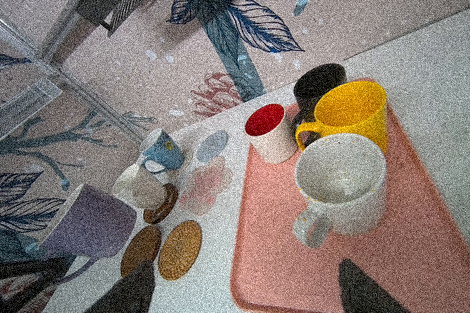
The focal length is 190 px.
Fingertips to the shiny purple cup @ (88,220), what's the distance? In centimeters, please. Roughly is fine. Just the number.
26
